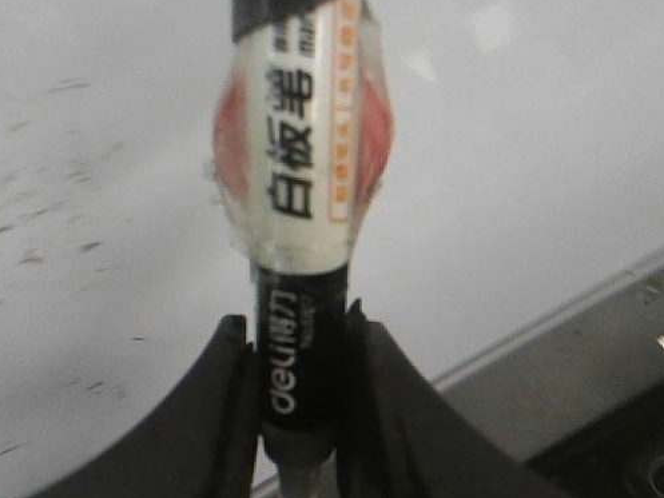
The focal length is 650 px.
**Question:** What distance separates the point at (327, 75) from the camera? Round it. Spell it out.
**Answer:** four inches

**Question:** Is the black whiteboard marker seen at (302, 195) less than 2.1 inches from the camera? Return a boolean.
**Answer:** false

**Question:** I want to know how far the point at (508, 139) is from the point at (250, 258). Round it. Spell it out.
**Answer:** eight inches

